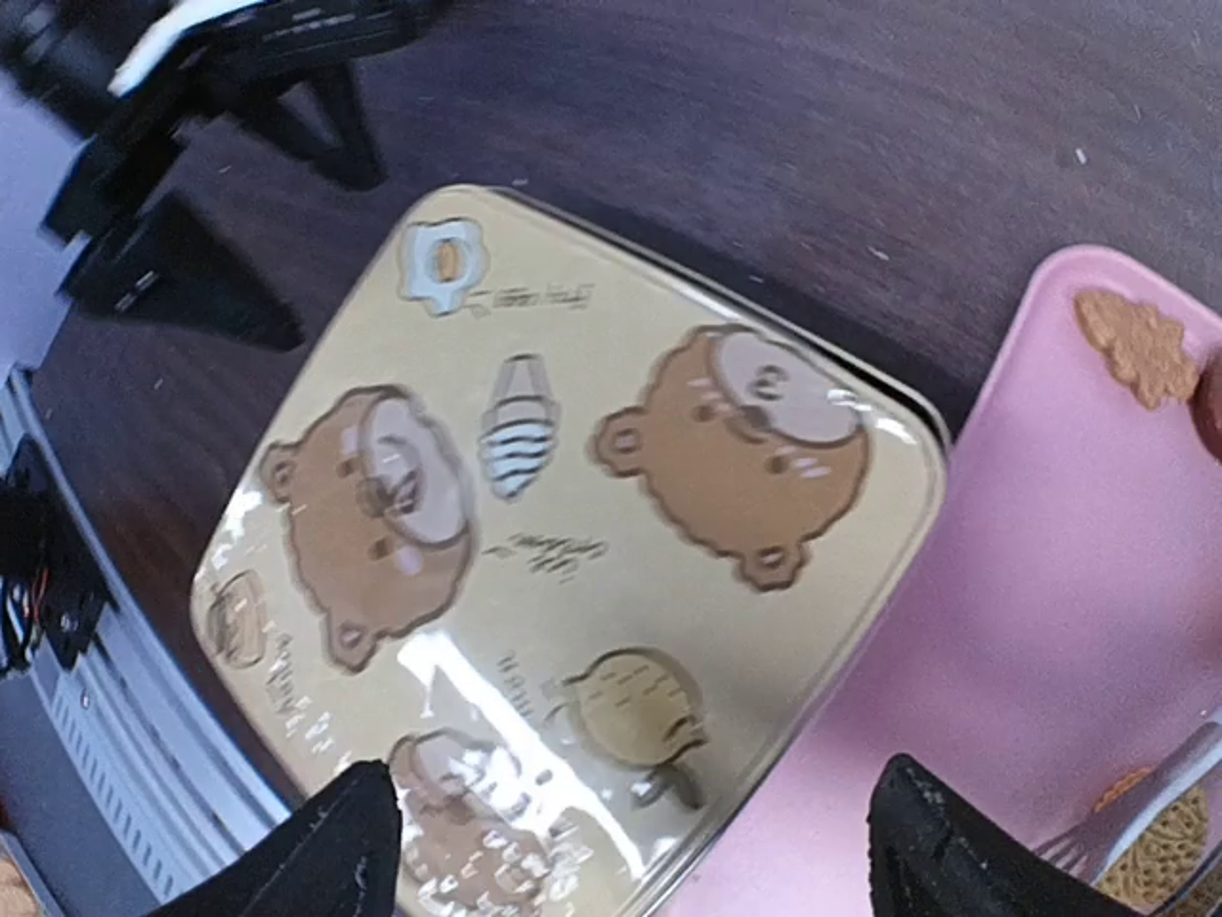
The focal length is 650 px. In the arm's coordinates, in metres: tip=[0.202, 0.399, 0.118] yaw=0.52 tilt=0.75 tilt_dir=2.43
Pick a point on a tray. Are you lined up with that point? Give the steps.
Tray: at (1032, 633)
Going straight down, the gripper lands at: (693, 751)
Error right in the image ≈ 0.099 m
Error up in the image ≈ 0.018 m
Image right, in the arm's axes = (cos(yaw), sin(yaw)) = (cos(0.52), sin(0.52)) = (0.868, 0.497)
Image up, in the arm's axes = (-sin(yaw), cos(yaw)) = (-0.497, 0.868)
Move = error right · image right + error up · image up = 0.099 · (0.868, 0.497) + 0.018 · (-0.497, 0.868) = (0.077, 0.065) m
Target = tip + move = (0.202, 0.399) + (0.077, 0.065) = (0.279, 0.464) m
Distance to move = √(0.077² + 0.065²) = 0.101 m
Lined up (within 0.02 m)? 0.101 ≥ 0.02, so no
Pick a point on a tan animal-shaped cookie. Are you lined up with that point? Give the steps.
Tan animal-shaped cookie: at (1137, 344)
Going straight down, the gripper lands at: (693, 751)
Error right in the image ≈ 0.154 m
Error up in the image ≈ 0.109 m
Image right, in the arm's axes = (cos(yaw), sin(yaw)) = (cos(0.52), sin(0.52)) = (0.868, 0.497)
Image up, in the arm's axes = (-sin(yaw), cos(yaw)) = (-0.497, 0.868)
Move = error right · image right + error up · image up = 0.154 · (0.868, 0.497) + 0.109 · (-0.497, 0.868) = (0.079, 0.171) m
Target = tip + move = (0.202, 0.399) + (0.079, 0.171) = (0.281, 0.570) m
Distance to move = √(0.079² + 0.171²) = 0.188 m
Lined up (within 0.02 m)? 0.188 ≥ 0.02, so no
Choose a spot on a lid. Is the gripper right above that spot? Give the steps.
Lid: at (575, 554)
Going straight down, the gripper lands at: (693, 751)
Error right in the image ≈ -0.028 m
Error up in the image ≈ 0.047 m
Image right, in the arm's axes = (cos(yaw), sin(yaw)) = (cos(0.52), sin(0.52)) = (0.868, 0.497)
Image up, in the arm's axes = (-sin(yaw), cos(yaw)) = (-0.497, 0.868)
Move = error right · image right + error up · image up = -0.028 · (0.868, 0.497) + 0.047 · (-0.497, 0.868) = (-0.048, 0.027) m
Target = tip + move = (0.202, 0.399) + (-0.048, 0.027) = (0.154, 0.426) m
Distance to move = √((-0.048)² + 0.027²) = 0.055 m
Lined up (within 0.02 m)? 0.055 ≥ 0.02, so no
